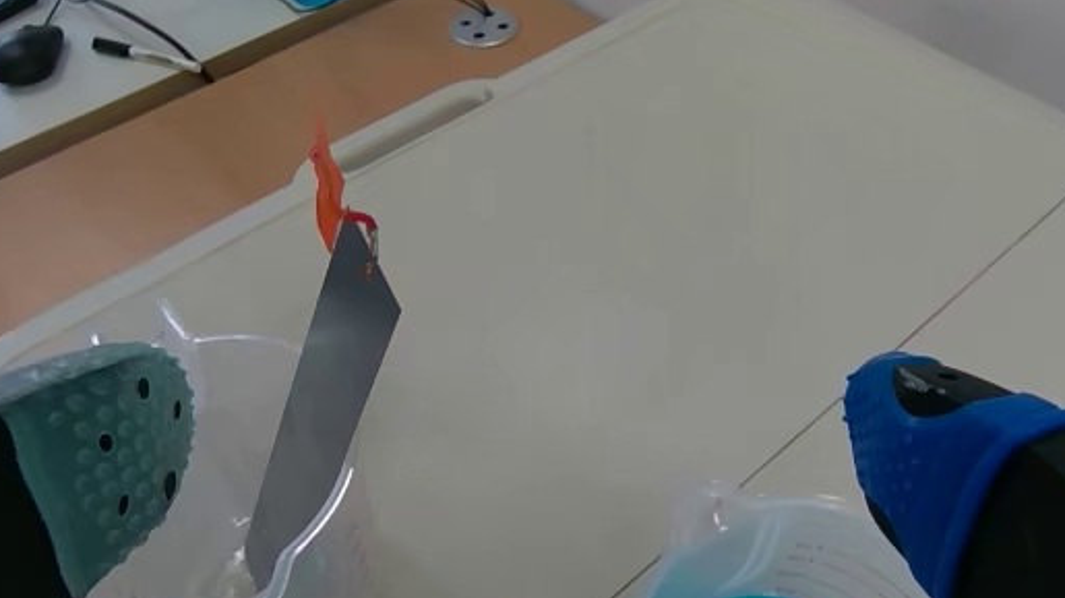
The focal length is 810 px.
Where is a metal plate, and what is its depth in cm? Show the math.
Location: (472, 27)
Edges: (451, 27), (518, 27)
Apparent size = 518 − 451 = 67 px
Real size ≈ 7.3 cm
Distance from the camera = focal length × real size ÷ apparent size = 810 × 7.3 ÷ 67 = 88.3 cm
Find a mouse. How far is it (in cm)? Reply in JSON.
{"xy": [27, 54], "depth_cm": 81.7}
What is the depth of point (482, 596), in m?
0.285
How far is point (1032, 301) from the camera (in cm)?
35.7
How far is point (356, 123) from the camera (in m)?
0.787
